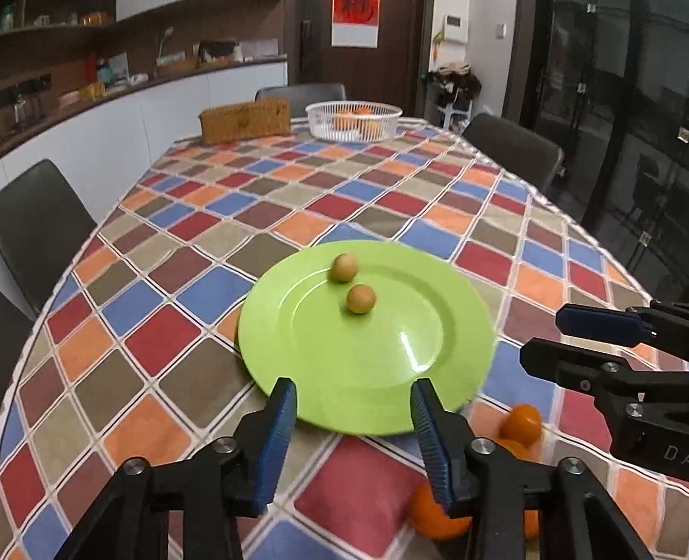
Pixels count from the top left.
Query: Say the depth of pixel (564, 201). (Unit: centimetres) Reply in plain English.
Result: It's 140.8 cm away.
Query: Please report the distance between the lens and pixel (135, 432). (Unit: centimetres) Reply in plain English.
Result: Around 19.1 cm.
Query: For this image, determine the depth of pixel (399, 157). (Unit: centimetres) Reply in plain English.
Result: It's about 66.6 cm away.
